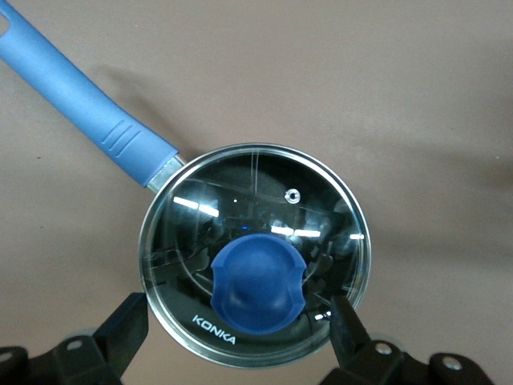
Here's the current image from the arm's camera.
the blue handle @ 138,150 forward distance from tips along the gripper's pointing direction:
6.1 cm.
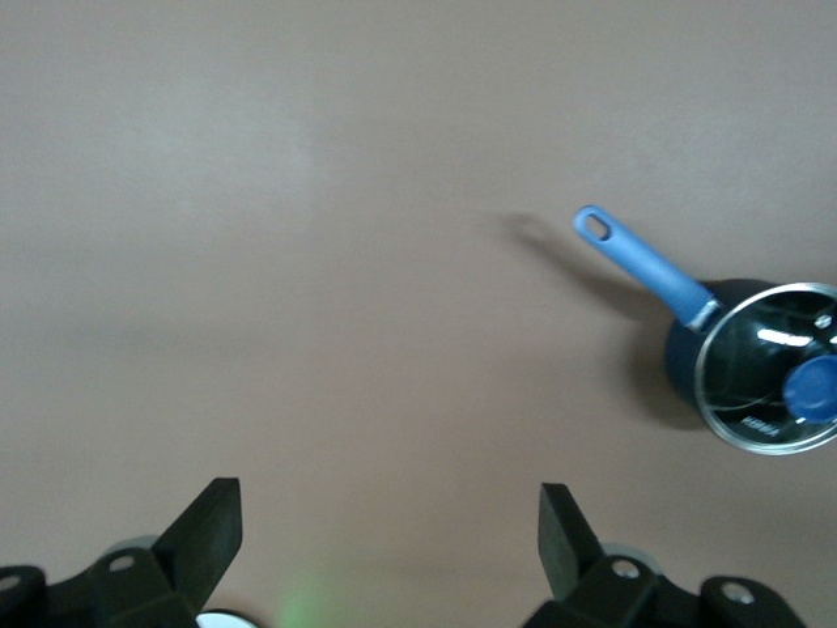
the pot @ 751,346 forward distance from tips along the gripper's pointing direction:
31.3 cm.
